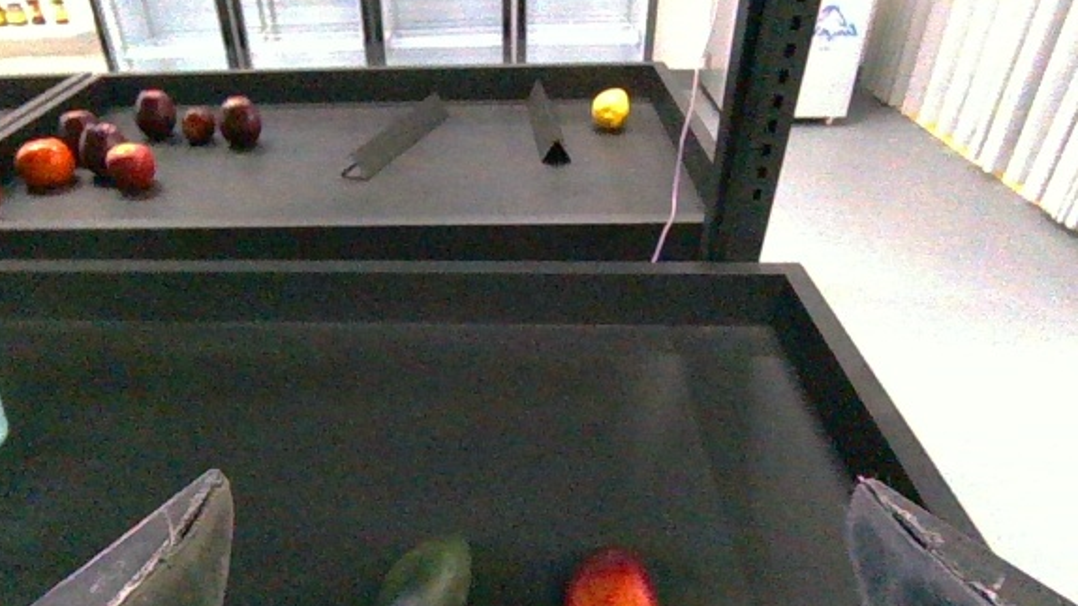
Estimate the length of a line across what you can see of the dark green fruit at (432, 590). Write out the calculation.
Real size ≈ 6.1 cm
Edge pixels: (382, 590), (468, 590)
Size in the image = 468 - 382 = 86 px
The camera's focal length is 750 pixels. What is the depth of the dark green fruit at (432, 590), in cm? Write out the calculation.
Depth = focal length * real size / size in the image = 750 * 6.1 / 86 = 53.2 cm
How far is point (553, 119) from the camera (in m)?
1.33
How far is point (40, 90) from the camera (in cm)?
156.4
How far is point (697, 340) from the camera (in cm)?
83.2
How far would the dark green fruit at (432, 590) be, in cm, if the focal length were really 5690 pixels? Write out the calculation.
Depth = focal length * real size / size in the image = 5690 * 6.1 / 86 = 403.6 cm
